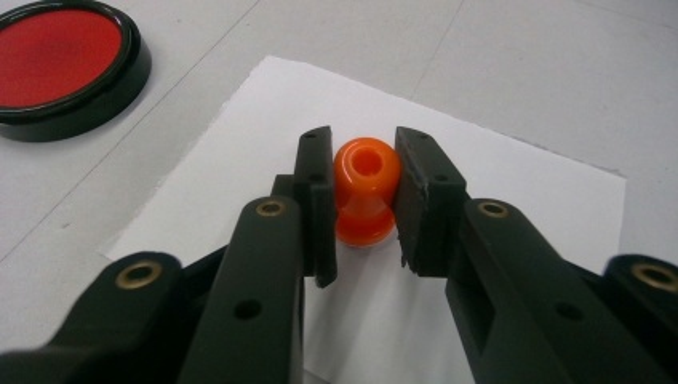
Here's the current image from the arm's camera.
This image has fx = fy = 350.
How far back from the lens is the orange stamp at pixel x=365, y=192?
99 mm.
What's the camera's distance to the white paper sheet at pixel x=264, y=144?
132 mm.
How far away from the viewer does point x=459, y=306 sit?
79 mm.
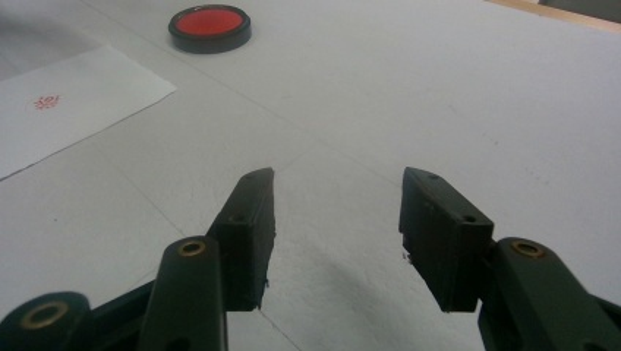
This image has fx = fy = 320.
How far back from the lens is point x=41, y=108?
206 mm.
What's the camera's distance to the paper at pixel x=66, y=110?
206 mm.
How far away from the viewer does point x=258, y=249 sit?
76 mm.
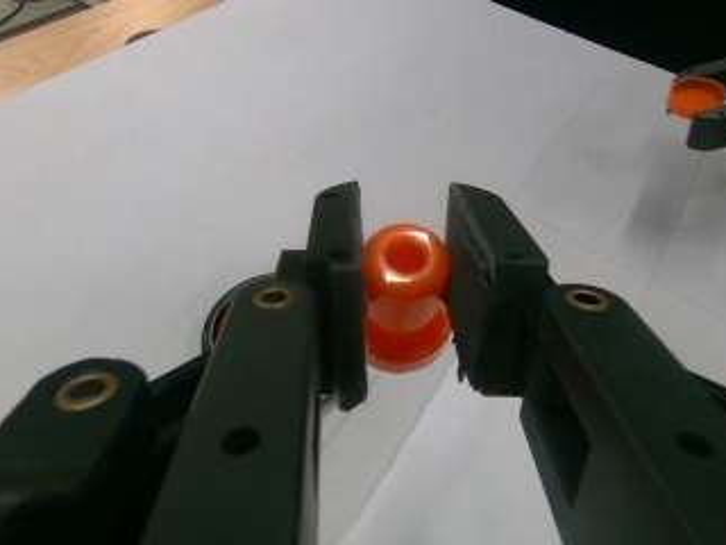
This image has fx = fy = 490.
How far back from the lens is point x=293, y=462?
50 mm.
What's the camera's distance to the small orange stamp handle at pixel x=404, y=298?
102 mm.
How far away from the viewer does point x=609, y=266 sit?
278 mm.
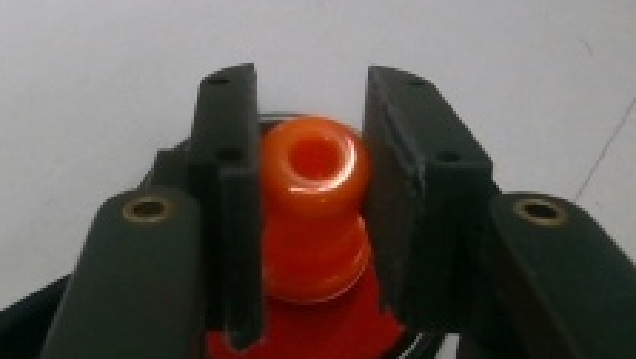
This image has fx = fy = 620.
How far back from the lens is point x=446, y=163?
80 mm.
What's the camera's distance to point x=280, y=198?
99 mm.
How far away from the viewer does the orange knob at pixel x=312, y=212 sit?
99 mm.
